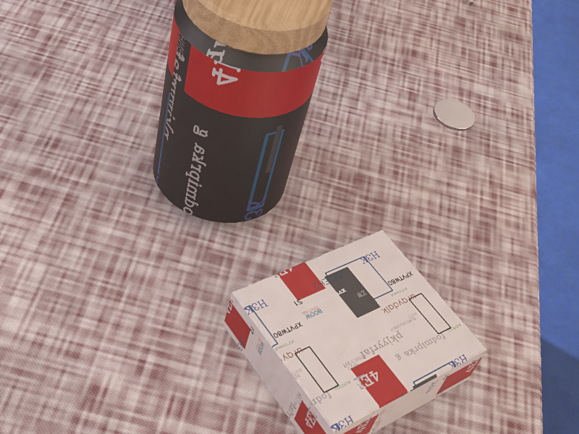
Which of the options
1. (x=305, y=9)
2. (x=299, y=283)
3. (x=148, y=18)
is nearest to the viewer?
(x=305, y=9)

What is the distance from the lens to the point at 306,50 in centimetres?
36.6

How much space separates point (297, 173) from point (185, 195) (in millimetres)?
70

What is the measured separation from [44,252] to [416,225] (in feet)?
0.582

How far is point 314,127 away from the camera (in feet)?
1.597

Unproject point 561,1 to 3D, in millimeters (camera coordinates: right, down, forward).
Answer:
(585, -464, 1982)

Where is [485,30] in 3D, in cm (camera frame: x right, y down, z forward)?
(12.4, -11.8, 58.3)

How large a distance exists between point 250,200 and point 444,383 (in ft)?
0.381

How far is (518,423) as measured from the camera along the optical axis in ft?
1.272

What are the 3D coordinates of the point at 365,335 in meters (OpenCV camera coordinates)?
(0.030, 0.048, 0.371)

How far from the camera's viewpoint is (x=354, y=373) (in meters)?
0.358

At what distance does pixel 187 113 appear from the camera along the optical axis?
1.255 feet

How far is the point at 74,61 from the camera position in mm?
483

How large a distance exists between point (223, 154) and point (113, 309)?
79 millimetres

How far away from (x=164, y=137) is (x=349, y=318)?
0.374 feet

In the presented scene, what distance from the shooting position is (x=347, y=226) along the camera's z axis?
17.48 inches

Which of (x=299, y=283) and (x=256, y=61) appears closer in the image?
(x=256, y=61)

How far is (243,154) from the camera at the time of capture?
0.390 m

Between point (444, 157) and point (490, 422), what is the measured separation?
15.9cm

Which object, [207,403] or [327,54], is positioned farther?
[327,54]

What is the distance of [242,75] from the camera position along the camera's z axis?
0.358 m

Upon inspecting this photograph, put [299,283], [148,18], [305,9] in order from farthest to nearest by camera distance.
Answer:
[148,18] → [299,283] → [305,9]

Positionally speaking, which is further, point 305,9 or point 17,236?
point 17,236
